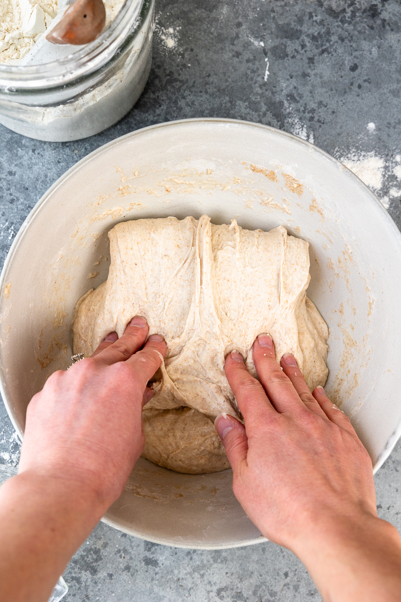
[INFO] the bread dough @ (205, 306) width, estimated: 235 millimeters
